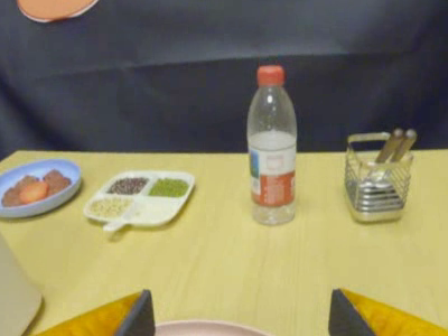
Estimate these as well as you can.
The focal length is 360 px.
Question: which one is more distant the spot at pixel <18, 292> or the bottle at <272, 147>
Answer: the bottle at <272, 147>

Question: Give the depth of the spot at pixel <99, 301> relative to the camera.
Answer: about 36.6 cm

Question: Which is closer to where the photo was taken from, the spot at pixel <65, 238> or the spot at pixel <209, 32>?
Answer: the spot at pixel <65, 238>

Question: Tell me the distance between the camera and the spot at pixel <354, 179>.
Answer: about 48.5 cm

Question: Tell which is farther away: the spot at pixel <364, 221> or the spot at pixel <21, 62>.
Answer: the spot at pixel <21, 62>

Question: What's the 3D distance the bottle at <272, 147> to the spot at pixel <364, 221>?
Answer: about 18.2 cm

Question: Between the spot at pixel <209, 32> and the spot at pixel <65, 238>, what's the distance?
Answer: about 56.1 cm

